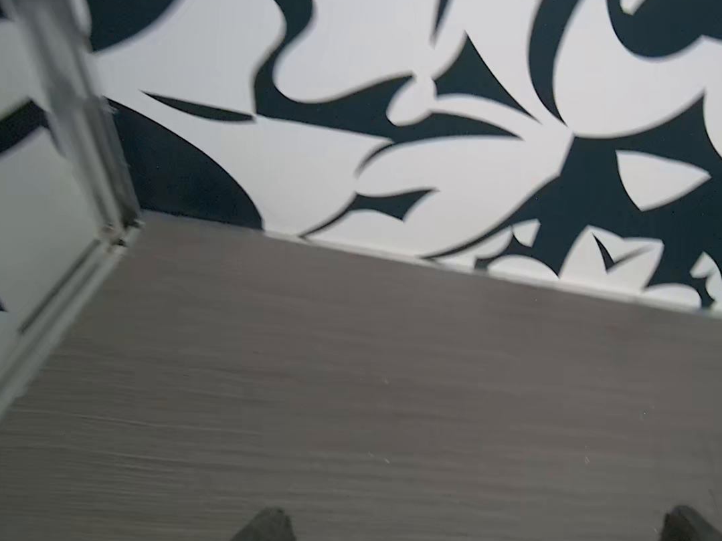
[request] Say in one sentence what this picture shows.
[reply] It shows an empty grey-brown surface with a fine grain, in front of a panel with a bold white and dark leafy pattern.
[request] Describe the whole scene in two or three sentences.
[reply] A flat grey-brown surface with fine streaks fills the lower part of the view, with nothing set down on it. Behind it is a panel with a white and dark floral pattern, and a pale metal-looking post stands at the corner on the left. Two dark tips, likely the gripper's, poke in at the bottom edge.
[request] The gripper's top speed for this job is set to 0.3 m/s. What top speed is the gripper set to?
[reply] The gripper's top speed is set to 0.3 m/s.
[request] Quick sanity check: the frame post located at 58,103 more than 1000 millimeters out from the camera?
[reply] nope
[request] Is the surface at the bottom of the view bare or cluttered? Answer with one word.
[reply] Bare
